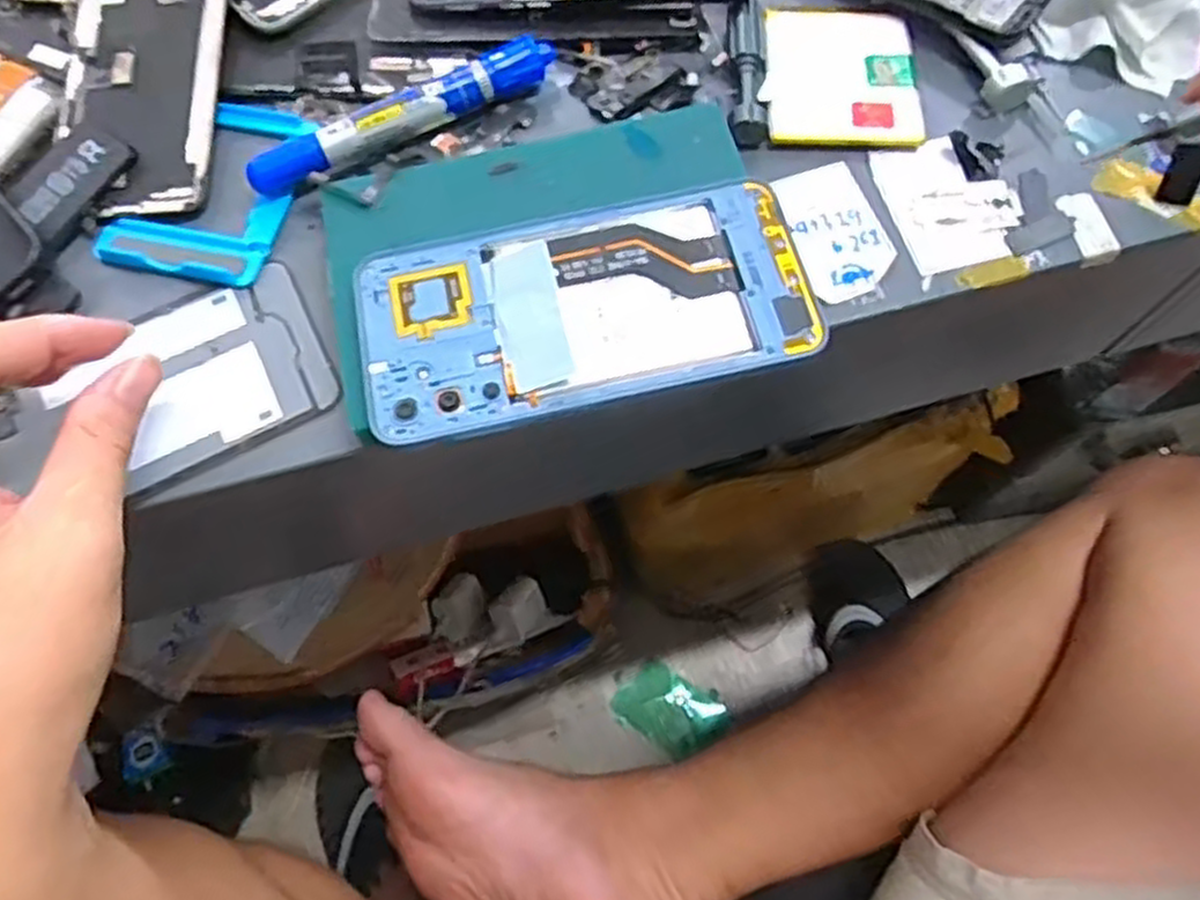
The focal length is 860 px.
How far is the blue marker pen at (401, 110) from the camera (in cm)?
36.2
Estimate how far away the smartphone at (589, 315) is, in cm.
30.5
